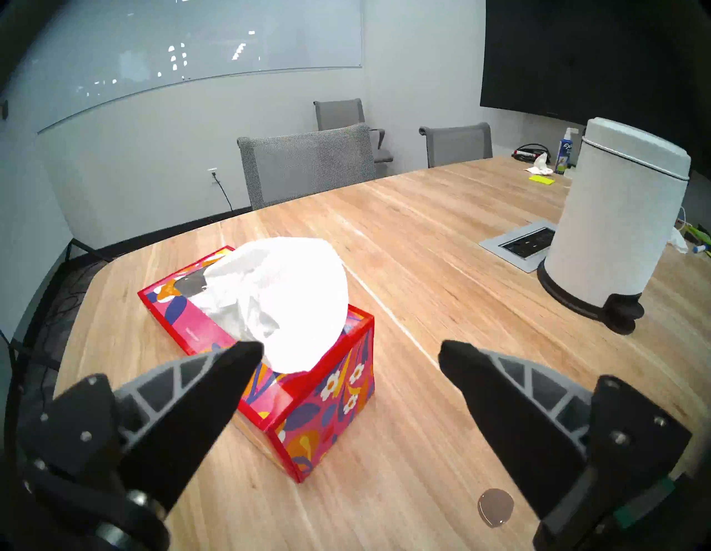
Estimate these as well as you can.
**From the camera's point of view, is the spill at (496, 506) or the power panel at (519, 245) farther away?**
The power panel, by depth.

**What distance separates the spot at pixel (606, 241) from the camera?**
About 12.3 inches from the camera.

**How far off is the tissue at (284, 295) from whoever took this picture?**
It's about 8.5 inches away.

